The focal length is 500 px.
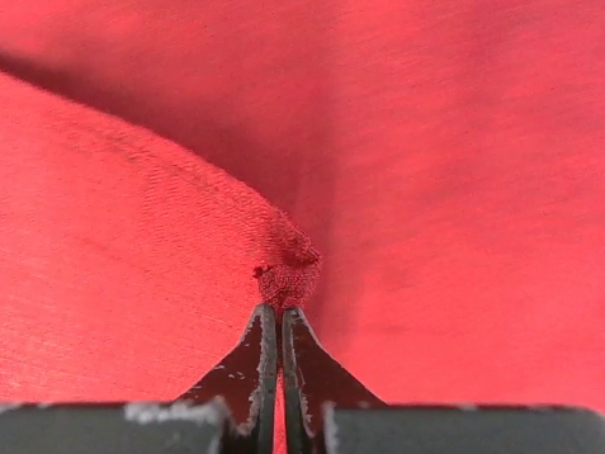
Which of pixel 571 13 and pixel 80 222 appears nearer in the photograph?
pixel 80 222

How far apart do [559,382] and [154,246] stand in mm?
192

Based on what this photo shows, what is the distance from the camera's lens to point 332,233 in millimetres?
183

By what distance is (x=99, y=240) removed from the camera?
15.9 cm

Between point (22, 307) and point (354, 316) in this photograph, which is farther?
point (354, 316)

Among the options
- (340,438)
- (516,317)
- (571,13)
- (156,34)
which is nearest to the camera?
(340,438)

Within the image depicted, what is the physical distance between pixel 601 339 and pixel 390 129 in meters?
0.144

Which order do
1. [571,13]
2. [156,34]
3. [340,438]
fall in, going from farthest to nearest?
[571,13], [156,34], [340,438]

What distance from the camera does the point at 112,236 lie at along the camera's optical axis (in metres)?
0.159

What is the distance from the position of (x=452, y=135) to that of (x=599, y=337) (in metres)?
0.124

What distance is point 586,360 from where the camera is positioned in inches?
8.98

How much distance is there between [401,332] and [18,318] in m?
0.142

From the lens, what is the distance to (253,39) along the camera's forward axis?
159mm

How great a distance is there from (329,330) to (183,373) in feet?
0.190

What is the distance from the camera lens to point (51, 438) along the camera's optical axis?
0.031 meters

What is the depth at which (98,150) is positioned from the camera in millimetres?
150

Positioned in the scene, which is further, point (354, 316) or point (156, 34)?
point (354, 316)

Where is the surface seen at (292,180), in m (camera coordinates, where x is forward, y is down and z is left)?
(0.174, -0.016, 0.004)

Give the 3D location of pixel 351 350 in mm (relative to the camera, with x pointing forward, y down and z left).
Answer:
(199, 50, -20)

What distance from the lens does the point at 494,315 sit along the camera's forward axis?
0.209 m

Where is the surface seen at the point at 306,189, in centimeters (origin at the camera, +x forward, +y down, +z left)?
(17.6, -1.3, -0.1)

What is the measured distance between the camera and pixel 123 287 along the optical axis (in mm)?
164

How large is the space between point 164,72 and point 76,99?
28 millimetres
